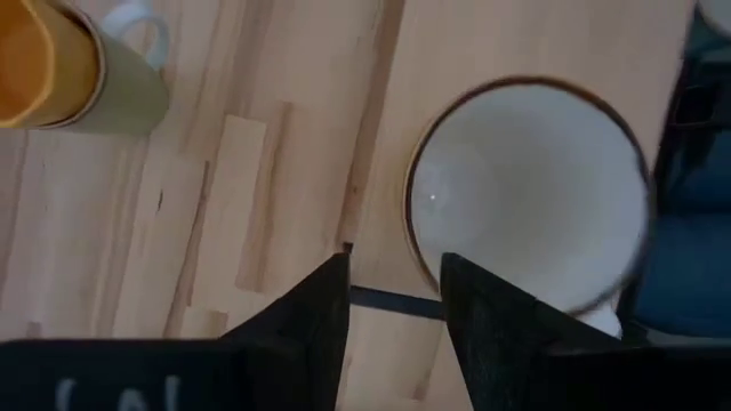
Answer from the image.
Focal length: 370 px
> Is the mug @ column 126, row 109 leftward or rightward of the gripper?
Left
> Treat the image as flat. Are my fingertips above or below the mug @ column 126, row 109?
Below
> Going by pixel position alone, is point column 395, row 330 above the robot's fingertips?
No
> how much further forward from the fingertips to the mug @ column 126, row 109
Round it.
Roughly 9 in
